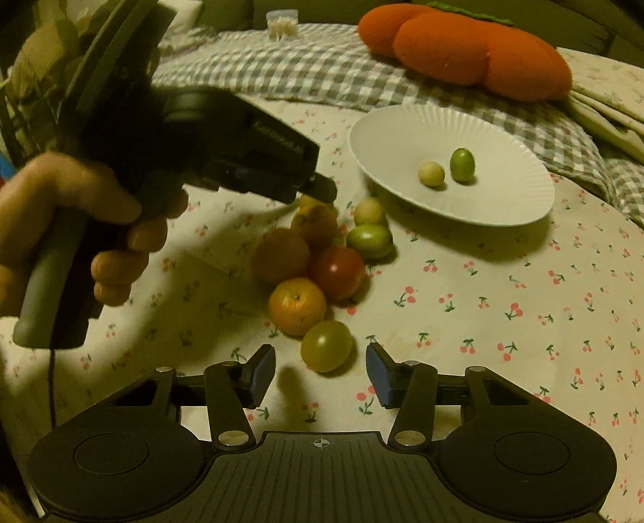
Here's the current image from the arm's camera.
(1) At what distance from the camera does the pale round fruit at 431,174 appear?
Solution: 9.9 inches
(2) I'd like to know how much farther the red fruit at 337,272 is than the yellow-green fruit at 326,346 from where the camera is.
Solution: 1.1 inches
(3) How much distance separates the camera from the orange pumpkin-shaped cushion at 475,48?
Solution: 9.8 inches
